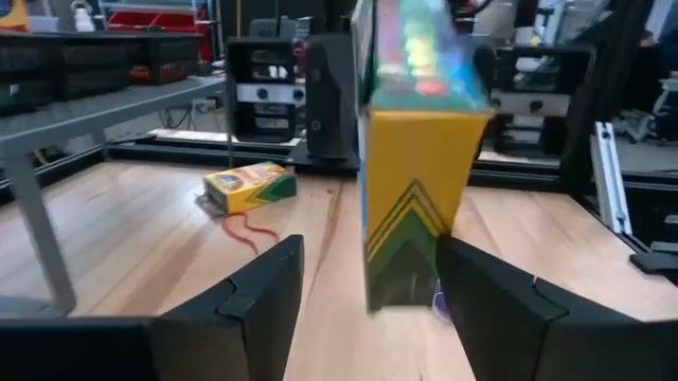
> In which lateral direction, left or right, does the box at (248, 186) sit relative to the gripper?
Left, that's it.
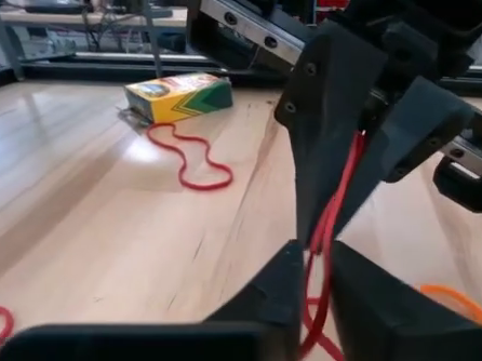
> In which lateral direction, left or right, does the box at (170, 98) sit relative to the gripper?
Left, that's it.
